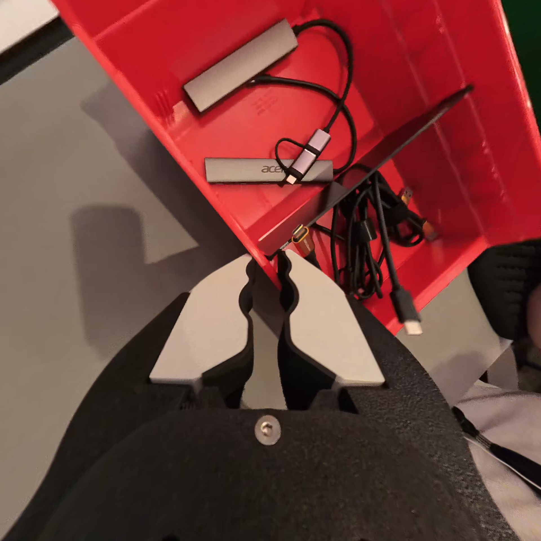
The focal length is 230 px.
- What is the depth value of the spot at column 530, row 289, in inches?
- 12.4 in
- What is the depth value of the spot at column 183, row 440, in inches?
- 1.9 in
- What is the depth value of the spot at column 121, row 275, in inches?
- 7.7 in
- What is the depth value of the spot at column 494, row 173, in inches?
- 7.1 in
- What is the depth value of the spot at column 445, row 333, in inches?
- 12.2 in
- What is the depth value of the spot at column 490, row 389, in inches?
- 15.2 in
